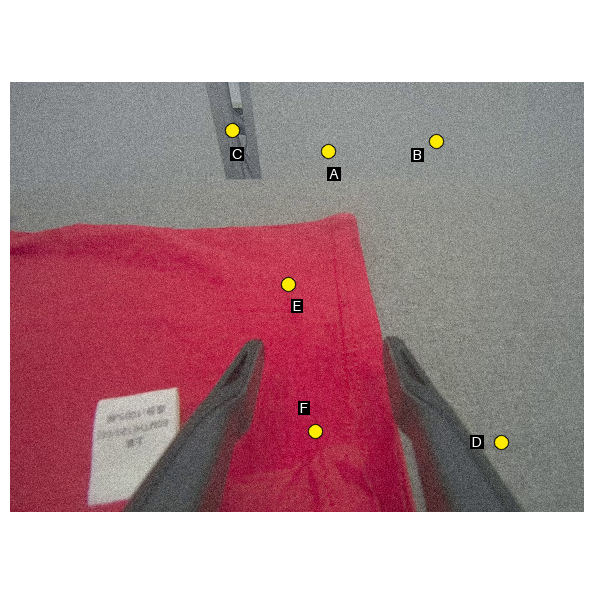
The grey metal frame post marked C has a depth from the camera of 55.4 cm.
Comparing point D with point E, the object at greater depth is point E.
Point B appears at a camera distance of 53.0 cm.
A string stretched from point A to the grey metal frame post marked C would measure 17.4 cm.
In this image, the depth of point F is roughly 10.0 cm.
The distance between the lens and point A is 56.1 cm.
